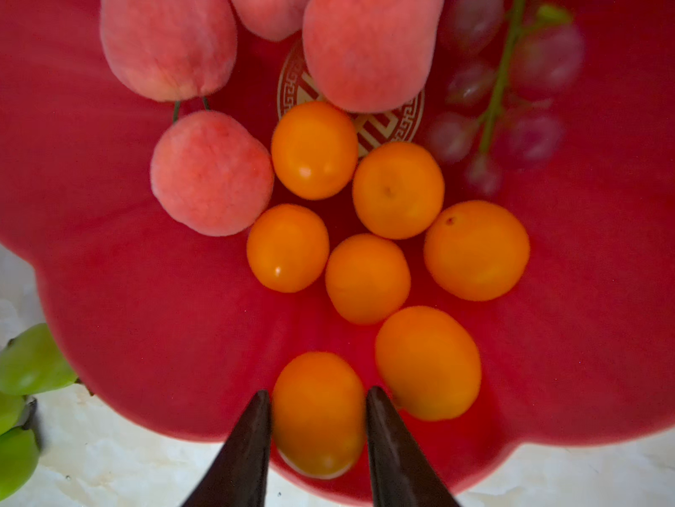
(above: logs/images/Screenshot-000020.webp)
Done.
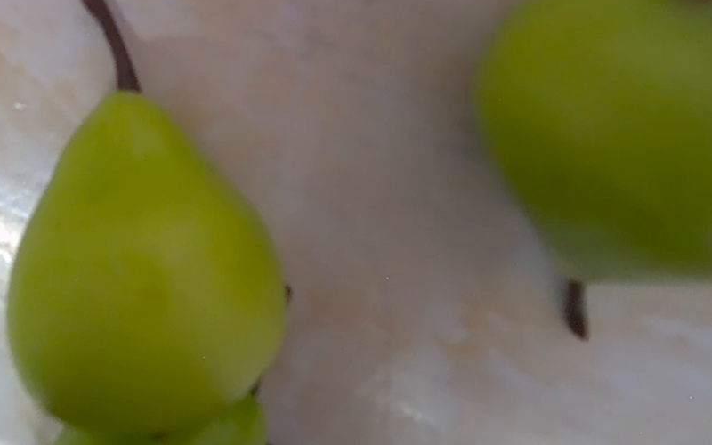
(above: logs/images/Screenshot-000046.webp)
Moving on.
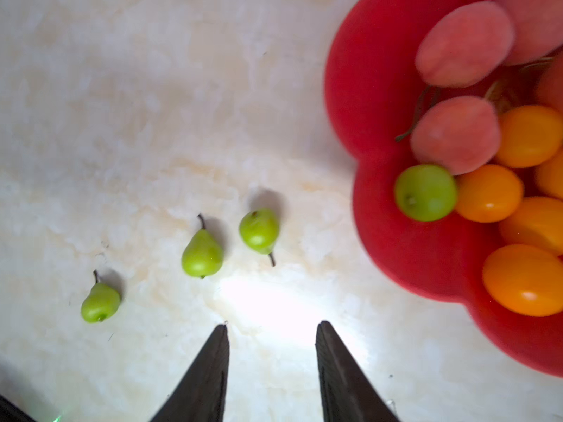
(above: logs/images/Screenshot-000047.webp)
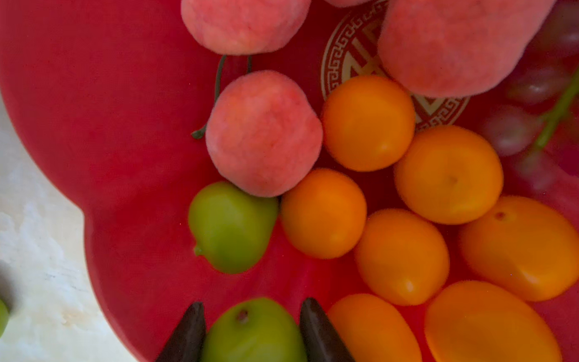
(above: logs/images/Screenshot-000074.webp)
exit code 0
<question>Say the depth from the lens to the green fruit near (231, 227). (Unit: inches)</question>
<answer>3.8</answer>
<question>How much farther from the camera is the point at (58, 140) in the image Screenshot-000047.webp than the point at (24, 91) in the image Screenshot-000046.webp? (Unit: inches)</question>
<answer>6.2</answer>
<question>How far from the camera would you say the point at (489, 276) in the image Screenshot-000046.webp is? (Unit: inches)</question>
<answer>3.7</answer>
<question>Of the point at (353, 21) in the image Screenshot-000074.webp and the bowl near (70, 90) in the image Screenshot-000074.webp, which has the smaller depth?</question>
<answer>bowl near (70, 90) in the image Screenshot-000074.webp</answer>
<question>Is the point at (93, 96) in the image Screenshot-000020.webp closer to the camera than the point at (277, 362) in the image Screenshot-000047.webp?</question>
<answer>yes</answer>
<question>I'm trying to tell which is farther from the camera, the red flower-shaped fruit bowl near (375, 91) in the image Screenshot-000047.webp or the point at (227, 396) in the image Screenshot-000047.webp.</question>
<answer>point at (227, 396) in the image Screenshot-000047.webp</answer>
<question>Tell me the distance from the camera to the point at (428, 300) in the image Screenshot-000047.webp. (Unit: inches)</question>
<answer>7.1</answer>
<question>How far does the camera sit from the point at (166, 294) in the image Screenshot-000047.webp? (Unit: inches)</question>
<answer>8.9</answer>
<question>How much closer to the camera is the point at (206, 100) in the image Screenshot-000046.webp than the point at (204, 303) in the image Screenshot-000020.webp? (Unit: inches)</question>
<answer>1.4</answer>
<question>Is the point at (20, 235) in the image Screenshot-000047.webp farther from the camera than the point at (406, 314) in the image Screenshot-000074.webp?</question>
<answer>yes</answer>
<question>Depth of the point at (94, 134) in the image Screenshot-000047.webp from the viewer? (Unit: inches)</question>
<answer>8.7</answer>
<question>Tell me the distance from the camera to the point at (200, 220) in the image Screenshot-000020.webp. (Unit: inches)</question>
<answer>3.7</answer>
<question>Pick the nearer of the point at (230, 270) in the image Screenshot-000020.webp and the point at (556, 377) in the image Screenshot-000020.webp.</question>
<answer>point at (556, 377) in the image Screenshot-000020.webp</answer>
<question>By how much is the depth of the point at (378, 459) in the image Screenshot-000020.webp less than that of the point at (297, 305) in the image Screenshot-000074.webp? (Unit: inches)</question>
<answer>1.3</answer>
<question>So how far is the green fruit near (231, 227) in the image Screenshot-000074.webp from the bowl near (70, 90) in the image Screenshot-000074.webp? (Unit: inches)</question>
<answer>2.6</answer>
